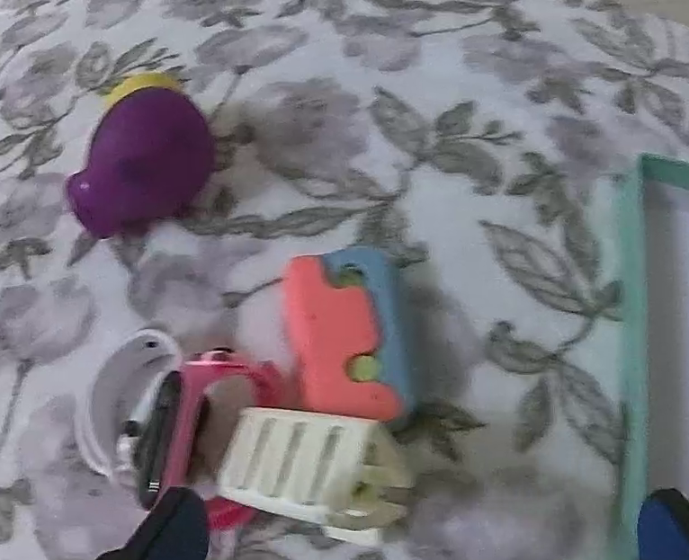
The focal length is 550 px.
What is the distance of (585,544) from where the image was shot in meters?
0.17

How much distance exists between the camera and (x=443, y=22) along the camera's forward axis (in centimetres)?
31.0

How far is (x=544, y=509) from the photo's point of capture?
17.6 centimetres

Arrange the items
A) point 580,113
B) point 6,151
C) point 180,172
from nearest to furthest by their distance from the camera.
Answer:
point 180,172, point 580,113, point 6,151

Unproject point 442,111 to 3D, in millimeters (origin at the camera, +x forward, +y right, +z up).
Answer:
(269, 47, 86)

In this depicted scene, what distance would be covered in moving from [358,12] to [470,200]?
6.40 inches

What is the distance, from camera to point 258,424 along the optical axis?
0.540ft

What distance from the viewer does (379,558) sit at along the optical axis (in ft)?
0.57

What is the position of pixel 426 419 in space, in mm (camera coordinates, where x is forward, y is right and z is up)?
(196, 30, -51)

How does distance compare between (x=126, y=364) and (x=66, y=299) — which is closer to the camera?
(x=126, y=364)

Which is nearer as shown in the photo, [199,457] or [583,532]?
[583,532]

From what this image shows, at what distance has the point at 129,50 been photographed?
12.58 inches

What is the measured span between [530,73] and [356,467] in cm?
23.9

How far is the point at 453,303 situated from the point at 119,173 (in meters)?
0.15

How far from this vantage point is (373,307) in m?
0.20

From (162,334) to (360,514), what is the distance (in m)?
0.10

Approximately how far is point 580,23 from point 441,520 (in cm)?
31.0

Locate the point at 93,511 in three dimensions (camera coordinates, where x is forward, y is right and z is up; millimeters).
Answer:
(186, -100, -85)

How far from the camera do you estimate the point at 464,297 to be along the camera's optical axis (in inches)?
8.62

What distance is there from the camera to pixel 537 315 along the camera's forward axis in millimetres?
213

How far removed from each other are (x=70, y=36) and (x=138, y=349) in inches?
10.80

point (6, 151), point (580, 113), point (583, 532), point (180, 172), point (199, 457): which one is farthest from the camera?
point (6, 151)

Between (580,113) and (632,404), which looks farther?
(580,113)
